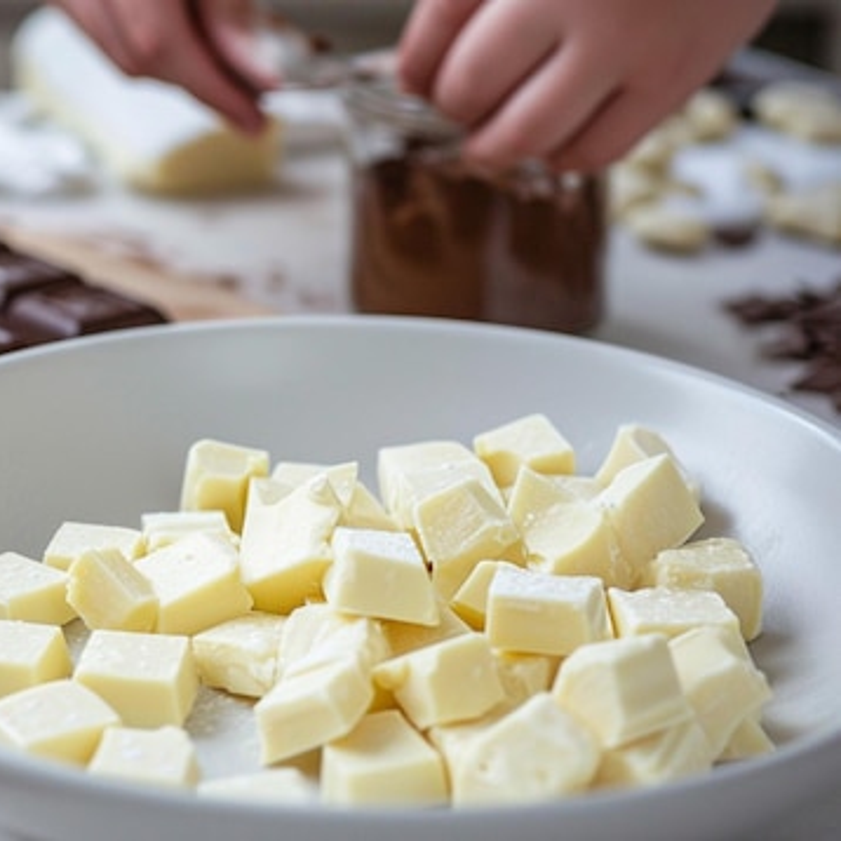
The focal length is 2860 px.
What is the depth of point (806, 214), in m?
0.946
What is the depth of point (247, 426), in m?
0.728
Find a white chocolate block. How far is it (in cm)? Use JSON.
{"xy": [48, 722], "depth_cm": 58.3}
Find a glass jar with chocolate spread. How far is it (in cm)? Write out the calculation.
Location: (461, 221)
Endpoints: (348, 139), (600, 318)
Size in the image = √((600 - 348)² + (318 - 139)²) = 309 px
Actual size ≈ 9.0 cm
Depth = focal length · actual size / size in the image = 2860 · 9.0 / 309 = 83.3 cm
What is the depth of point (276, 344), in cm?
73.3
